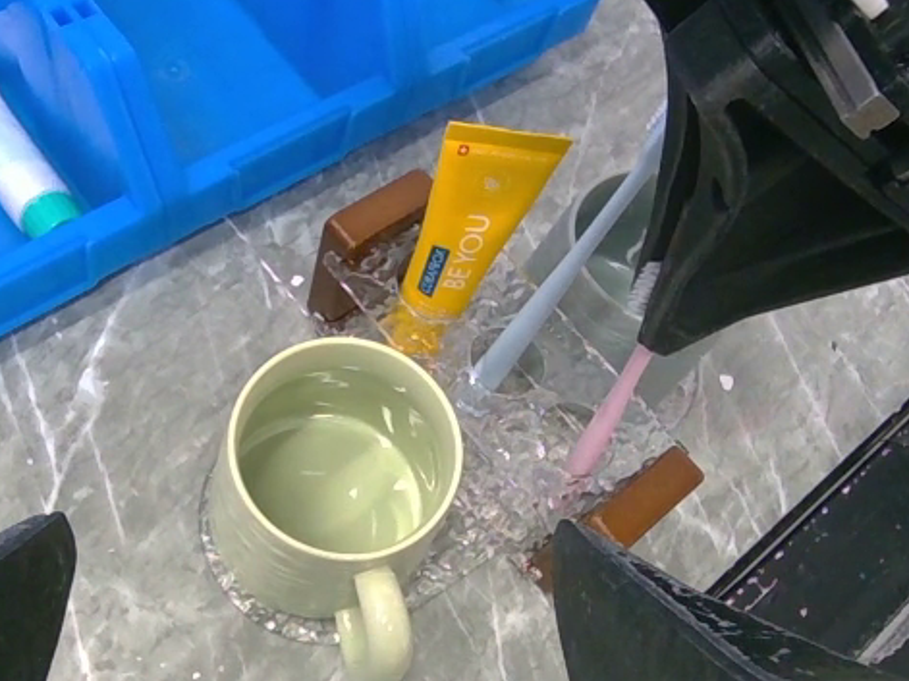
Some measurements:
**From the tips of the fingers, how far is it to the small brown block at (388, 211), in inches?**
Close to 10.1 inches.

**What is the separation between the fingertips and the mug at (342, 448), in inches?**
I'd put it at 9.9 inches.

